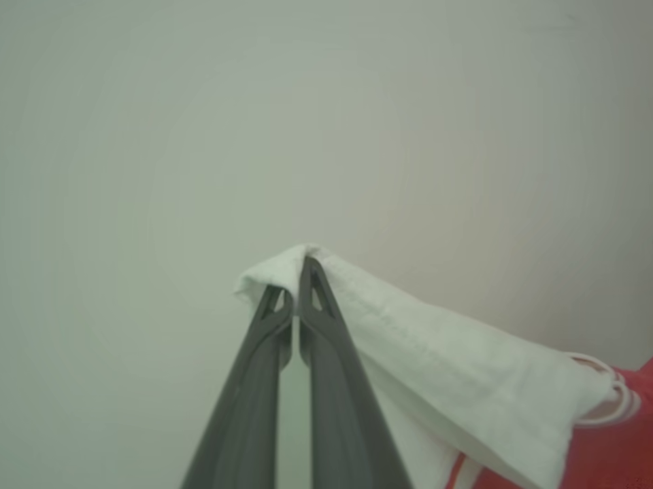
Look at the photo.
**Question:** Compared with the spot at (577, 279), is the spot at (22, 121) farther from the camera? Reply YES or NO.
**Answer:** NO

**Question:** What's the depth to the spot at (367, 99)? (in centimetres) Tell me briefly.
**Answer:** Maybe 33.0 centimeters.

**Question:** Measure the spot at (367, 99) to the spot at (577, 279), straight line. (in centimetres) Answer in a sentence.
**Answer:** I'd say 39.4 centimeters.

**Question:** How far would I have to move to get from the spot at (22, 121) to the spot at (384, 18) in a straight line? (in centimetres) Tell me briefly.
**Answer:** Estimated: 32.5 centimeters.

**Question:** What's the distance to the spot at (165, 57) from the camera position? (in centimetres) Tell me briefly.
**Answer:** Maybe 25.0 centimeters.

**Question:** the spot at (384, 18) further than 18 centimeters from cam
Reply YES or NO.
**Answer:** YES

